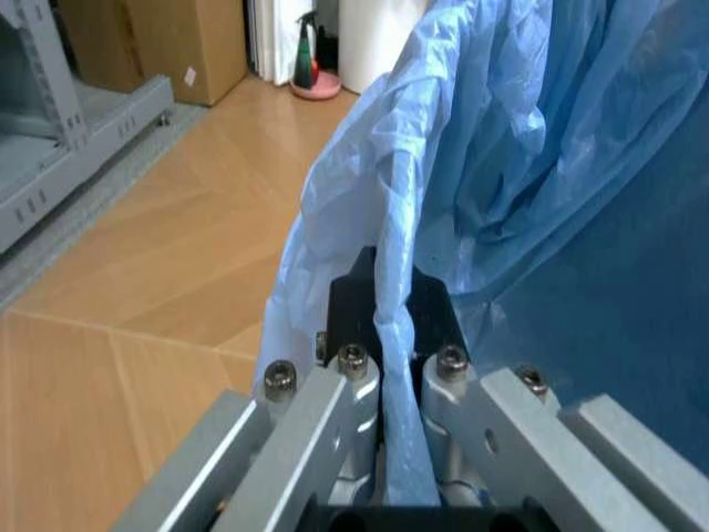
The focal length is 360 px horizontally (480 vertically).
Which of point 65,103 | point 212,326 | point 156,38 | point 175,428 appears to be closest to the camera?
point 175,428

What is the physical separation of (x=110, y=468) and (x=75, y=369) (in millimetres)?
167

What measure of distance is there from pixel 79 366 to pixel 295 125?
0.863m

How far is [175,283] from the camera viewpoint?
70.7cm

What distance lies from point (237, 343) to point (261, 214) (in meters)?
0.323

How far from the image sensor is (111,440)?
19.68 inches

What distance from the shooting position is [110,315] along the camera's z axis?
64.2 cm

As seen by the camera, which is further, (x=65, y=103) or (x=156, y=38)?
(x=156, y=38)

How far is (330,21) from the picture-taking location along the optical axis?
5.789ft

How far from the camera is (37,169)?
0.747 meters

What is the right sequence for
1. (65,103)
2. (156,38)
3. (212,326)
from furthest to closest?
1. (156,38)
2. (65,103)
3. (212,326)

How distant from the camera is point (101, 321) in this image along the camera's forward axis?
63.1cm

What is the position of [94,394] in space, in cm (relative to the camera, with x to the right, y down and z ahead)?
(-39.3, 14.4, 54.2)

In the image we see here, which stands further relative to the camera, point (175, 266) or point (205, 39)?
point (205, 39)

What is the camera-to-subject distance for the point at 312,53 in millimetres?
1422

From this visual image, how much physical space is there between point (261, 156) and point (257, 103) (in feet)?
1.149

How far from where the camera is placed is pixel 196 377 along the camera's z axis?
1.884 ft

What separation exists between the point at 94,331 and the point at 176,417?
0.726ft

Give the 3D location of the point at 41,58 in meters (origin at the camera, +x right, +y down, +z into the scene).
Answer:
(-0.642, -0.326, 0.735)

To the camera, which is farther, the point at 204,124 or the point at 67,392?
the point at 204,124

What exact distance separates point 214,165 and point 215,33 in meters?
0.456

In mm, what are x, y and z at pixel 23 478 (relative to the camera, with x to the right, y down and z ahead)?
(-425, 204, 461)

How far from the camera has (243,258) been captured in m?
0.769
